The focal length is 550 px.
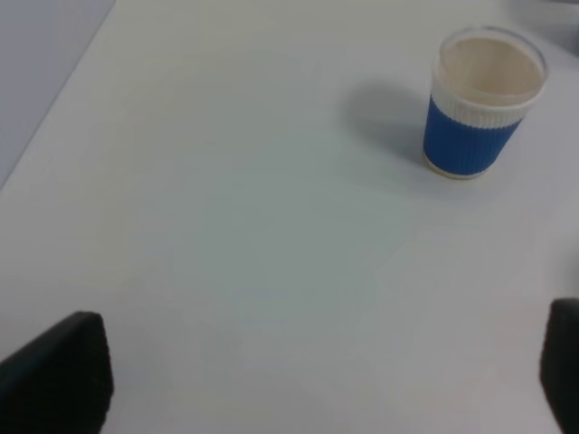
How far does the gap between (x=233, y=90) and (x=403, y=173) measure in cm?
16.7

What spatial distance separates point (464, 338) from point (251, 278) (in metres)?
0.145

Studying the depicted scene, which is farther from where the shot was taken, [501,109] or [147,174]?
[147,174]

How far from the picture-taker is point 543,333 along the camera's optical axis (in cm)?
35.8

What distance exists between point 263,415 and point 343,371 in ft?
0.181

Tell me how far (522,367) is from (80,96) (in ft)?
1.339

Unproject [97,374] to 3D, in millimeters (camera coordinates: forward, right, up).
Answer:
(117, -42, -33)

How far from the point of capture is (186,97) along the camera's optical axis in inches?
18.92

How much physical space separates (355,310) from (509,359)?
3.92 inches

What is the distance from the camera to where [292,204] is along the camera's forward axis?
41.7cm

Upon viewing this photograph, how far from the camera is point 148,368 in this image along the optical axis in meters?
0.335

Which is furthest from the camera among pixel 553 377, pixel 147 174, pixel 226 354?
pixel 147 174

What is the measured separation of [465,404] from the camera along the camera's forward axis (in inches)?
12.94

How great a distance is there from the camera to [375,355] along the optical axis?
34.6cm

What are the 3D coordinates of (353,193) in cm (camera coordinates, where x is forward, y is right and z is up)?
(42.2, 4.5, 2.0)

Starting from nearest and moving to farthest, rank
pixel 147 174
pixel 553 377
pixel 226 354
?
pixel 553 377 < pixel 226 354 < pixel 147 174

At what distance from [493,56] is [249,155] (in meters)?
0.194

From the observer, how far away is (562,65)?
49.2cm

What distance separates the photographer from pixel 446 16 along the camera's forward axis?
1.748 ft

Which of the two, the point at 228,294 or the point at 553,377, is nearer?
the point at 553,377

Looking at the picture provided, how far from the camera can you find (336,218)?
40.9 centimetres

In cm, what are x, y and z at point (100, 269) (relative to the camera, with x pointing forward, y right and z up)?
(37.8, -13.3, -3.4)
